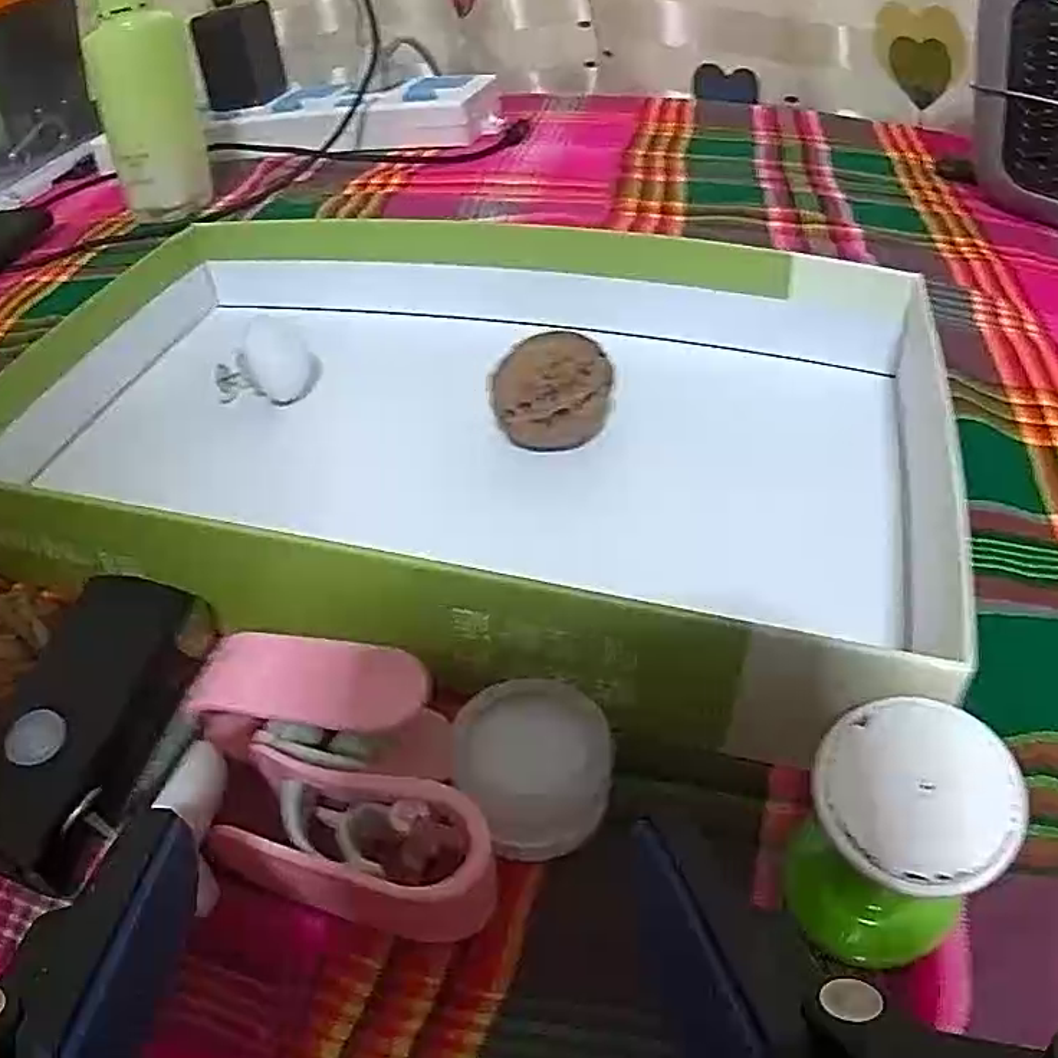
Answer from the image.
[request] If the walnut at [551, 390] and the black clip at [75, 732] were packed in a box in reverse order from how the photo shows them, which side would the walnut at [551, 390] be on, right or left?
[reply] left
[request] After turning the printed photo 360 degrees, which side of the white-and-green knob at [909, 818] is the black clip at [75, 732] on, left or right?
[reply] left
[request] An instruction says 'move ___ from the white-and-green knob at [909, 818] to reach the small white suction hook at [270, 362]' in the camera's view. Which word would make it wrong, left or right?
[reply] right
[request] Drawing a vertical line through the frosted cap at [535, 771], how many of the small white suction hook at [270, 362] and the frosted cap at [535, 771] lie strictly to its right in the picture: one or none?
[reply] none
